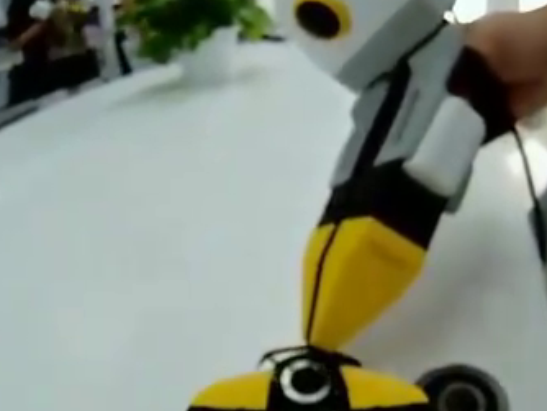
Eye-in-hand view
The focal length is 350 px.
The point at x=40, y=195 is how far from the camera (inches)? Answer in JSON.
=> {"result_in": 13.3}
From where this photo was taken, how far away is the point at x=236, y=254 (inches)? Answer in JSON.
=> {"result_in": 8.8}
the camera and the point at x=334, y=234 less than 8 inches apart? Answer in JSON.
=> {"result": true}
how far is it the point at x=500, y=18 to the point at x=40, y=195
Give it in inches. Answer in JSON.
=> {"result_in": 17.6}
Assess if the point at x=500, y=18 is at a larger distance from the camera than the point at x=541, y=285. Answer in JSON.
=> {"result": false}
